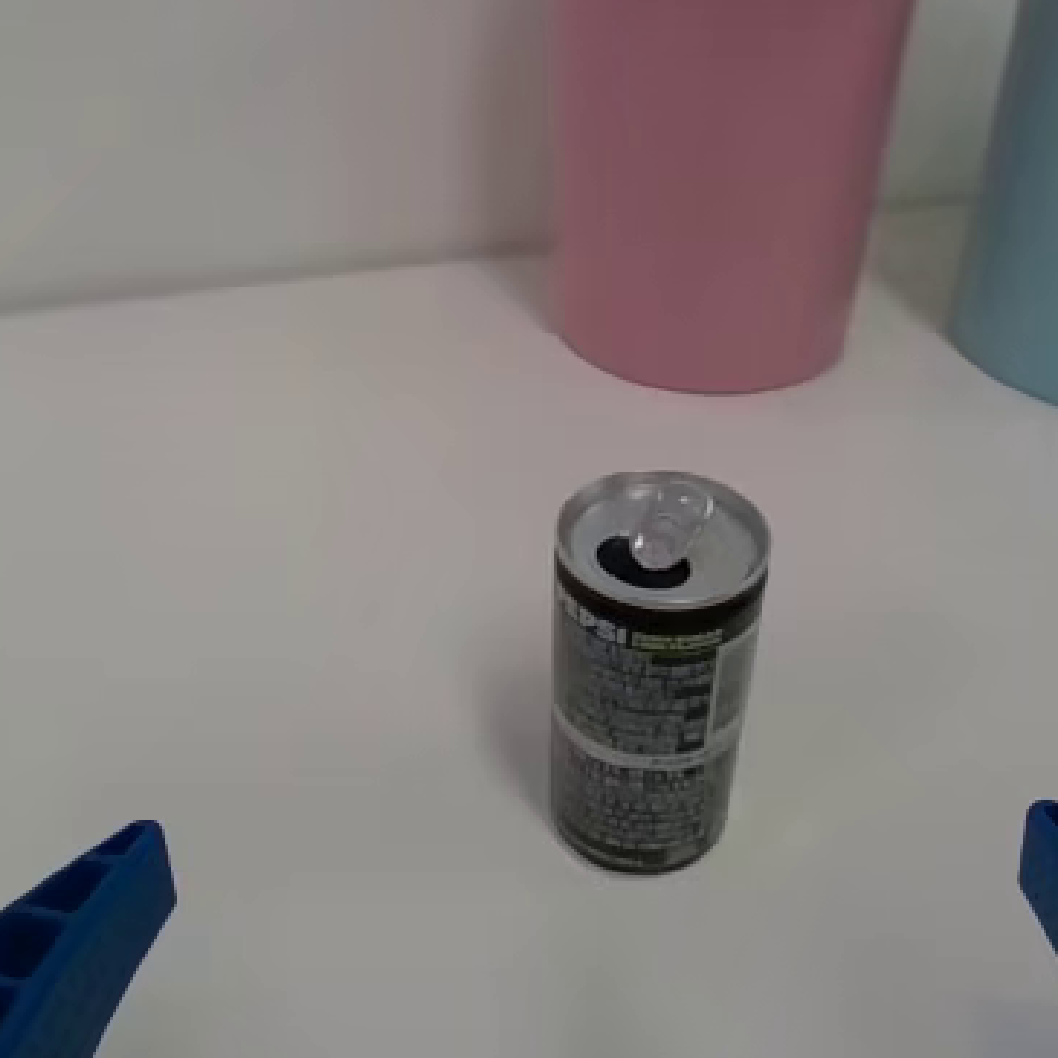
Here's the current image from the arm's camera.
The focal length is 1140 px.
Prompt: Checking: how far is the can at (662, 682) from my camera right now?
Response: Approximately 270 millimeters.

Prompt: What's the minimum gripper opening that fits around the can at (662, 682)?
Response: Approximately 50 millimeters.

Prompt: The can at (662, 682) length?
Response: Approximately 112 millimeters.

